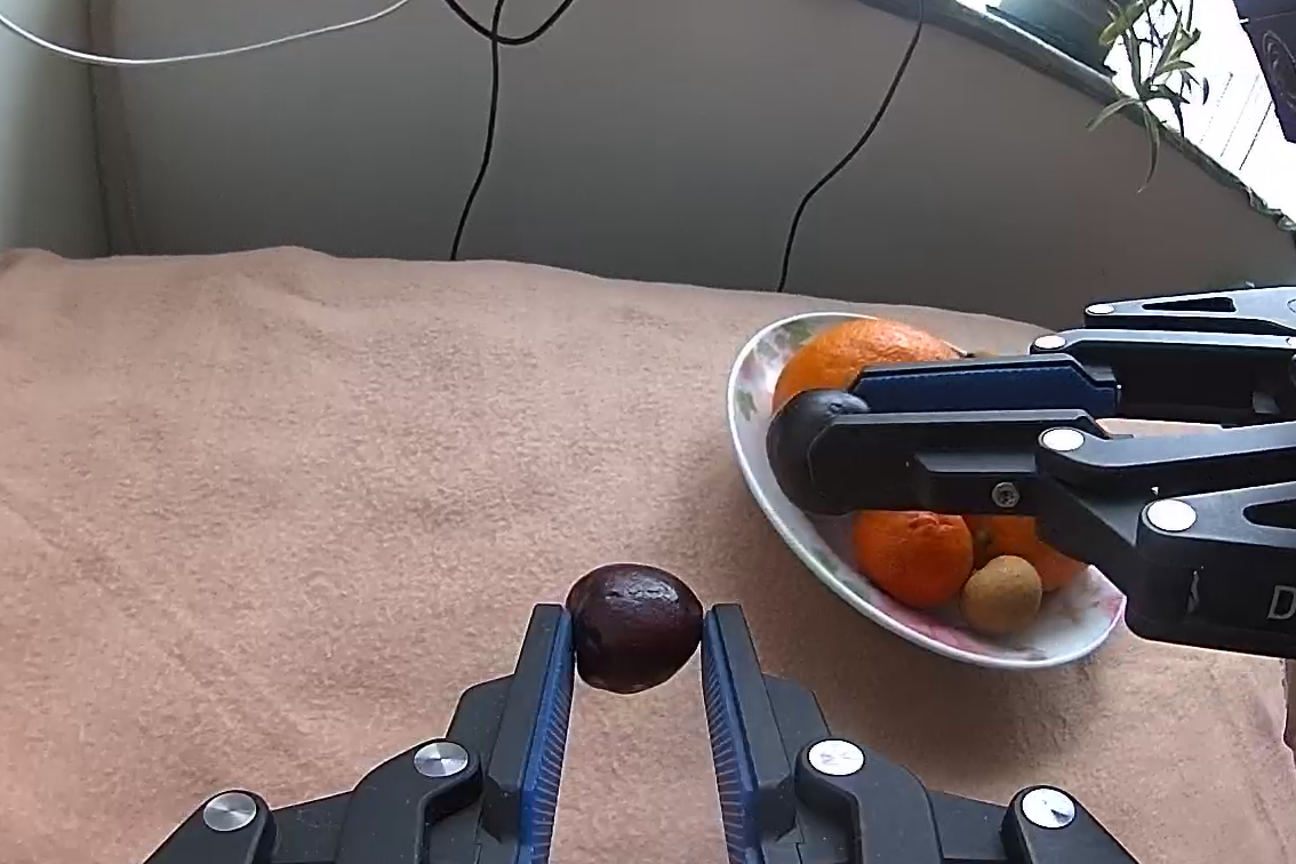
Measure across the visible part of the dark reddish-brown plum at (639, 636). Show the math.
True size ≈ 2.2 cm
Edges: (626, 564), (649, 689)
Apparent size = √((649 - 626)² + (689 - 564)²) = 127 px
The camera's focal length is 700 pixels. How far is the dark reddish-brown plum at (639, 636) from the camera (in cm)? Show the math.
Distance from the camera = focal length × true size / apparent size = 700 × 2.2 / 127 = 12.1 cm
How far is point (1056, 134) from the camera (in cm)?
48.4
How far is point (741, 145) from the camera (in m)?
0.440
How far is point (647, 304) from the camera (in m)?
0.324
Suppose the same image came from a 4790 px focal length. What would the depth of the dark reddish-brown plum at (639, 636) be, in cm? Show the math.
Distance from the camera = focal length × true size / apparent size = 4790 × 2.2 / 127 = 83.0 cm
